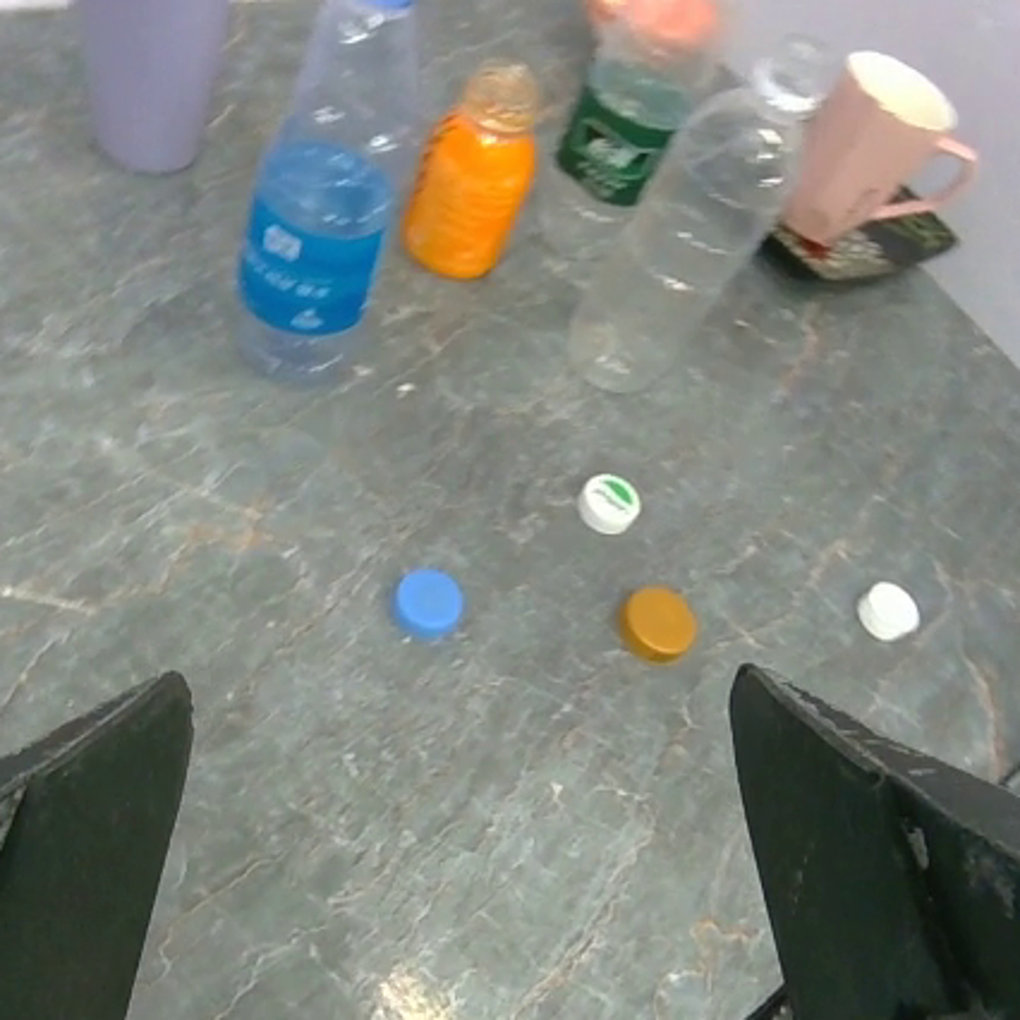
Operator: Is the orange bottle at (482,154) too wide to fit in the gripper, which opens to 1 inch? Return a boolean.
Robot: True
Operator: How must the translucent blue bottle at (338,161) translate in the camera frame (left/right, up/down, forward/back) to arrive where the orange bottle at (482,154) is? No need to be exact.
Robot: 2 inches to the right, 2 inches up, 5 inches forward
